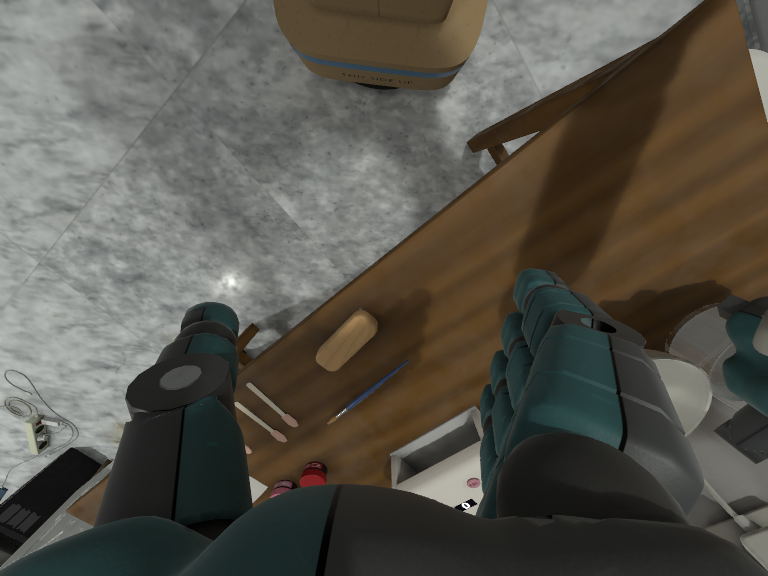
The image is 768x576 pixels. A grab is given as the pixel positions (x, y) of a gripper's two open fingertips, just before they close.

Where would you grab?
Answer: [[328, 309], [368, 354]]

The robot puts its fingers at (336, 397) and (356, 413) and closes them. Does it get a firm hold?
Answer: Yes

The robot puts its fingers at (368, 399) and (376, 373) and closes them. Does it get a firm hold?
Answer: No

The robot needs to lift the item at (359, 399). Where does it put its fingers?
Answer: [[352, 386], [373, 401]]

